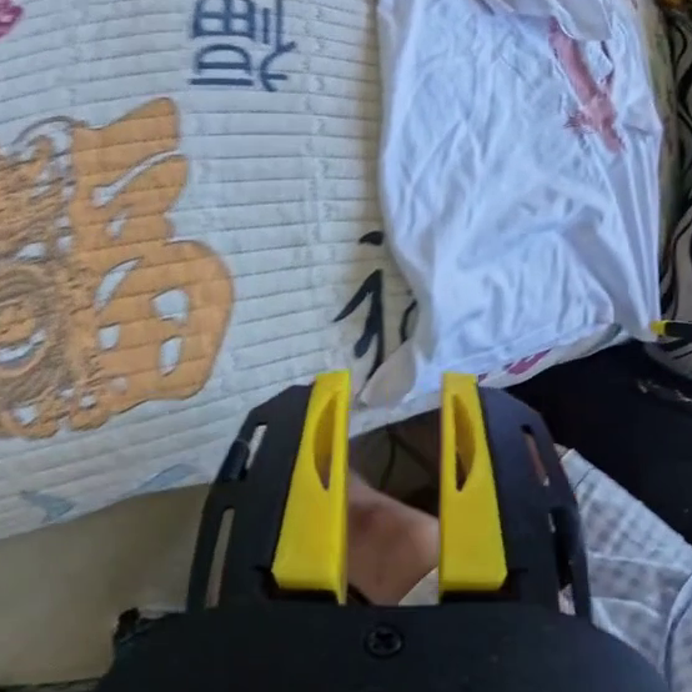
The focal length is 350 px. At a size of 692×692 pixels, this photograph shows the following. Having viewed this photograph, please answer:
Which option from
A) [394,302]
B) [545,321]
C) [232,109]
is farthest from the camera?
[545,321]

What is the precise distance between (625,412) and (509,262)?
57.4 cm

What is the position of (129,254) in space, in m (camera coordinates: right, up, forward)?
(-0.106, 0.045, 0.152)

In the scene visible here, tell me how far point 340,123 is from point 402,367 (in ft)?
0.517

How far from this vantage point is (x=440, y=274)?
0.233 metres

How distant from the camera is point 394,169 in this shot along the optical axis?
0.198 m

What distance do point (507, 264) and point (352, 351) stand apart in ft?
0.510

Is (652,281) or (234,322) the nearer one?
(234,322)

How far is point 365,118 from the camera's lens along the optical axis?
0.186 m

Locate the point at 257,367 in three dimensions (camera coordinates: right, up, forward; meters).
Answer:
(-0.050, -0.012, 0.196)

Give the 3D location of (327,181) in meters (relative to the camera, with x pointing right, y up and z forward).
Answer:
(-0.012, 0.093, 0.188)

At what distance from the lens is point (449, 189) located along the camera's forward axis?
0.730 feet

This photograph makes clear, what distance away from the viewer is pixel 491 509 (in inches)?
2.66

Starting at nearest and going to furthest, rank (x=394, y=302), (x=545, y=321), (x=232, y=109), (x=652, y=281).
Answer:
1. (x=232, y=109)
2. (x=394, y=302)
3. (x=545, y=321)
4. (x=652, y=281)

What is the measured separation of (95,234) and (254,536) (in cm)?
15.7

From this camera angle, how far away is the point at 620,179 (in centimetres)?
33.2

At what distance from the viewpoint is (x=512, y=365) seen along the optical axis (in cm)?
32.6

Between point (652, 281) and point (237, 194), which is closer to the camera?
point (237, 194)

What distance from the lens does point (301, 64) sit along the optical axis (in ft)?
0.528

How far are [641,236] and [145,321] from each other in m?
0.608

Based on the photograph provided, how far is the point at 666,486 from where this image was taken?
1.597ft

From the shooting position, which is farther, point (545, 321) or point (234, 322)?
point (545, 321)

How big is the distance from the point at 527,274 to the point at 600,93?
0.268m
